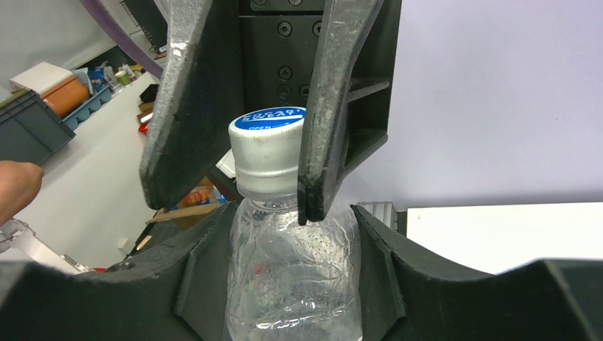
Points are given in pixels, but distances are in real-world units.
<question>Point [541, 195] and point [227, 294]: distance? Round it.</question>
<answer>77 cm or so.</answer>
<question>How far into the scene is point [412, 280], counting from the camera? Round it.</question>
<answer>Point [412, 280] sits about 7 cm away.</answer>
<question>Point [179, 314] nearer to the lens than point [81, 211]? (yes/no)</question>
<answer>Yes.</answer>
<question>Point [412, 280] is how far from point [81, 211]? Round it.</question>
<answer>244 cm</answer>
